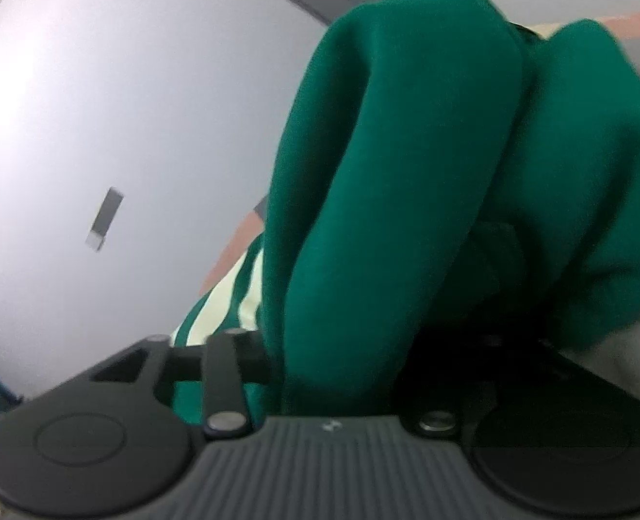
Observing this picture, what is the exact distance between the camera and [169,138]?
5.187 feet

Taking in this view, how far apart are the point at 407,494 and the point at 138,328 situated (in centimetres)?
212.5

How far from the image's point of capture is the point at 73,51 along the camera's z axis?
1.316 meters

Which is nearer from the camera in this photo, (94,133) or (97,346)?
(94,133)

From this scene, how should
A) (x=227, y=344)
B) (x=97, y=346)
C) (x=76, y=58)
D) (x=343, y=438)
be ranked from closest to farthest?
(x=343, y=438)
(x=227, y=344)
(x=76, y=58)
(x=97, y=346)

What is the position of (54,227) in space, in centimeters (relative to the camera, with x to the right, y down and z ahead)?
(-145.9, -14.9, 158.9)

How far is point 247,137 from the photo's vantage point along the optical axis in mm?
1644

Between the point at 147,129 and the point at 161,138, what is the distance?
0.092 meters

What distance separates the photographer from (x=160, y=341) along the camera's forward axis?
0.087 metres

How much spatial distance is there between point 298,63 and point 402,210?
1760mm

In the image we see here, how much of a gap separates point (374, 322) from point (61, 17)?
2.213 meters

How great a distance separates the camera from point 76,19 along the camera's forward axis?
4.095 feet

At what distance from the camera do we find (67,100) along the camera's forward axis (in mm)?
1402

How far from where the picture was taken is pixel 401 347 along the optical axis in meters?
0.069

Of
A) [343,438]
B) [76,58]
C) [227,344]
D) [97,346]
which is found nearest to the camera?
[343,438]

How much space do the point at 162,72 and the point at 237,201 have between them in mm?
760

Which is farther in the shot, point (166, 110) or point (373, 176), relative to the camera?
point (166, 110)

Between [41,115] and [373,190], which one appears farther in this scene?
[41,115]

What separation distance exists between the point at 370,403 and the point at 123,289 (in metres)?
2.026

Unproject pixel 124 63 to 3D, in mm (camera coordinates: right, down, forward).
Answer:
(-982, -950, 1407)

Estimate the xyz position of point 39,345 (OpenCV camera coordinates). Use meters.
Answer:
(-1.799, 0.583, 1.758)

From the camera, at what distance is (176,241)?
5.757ft

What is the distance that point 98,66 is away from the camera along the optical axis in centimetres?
138.2
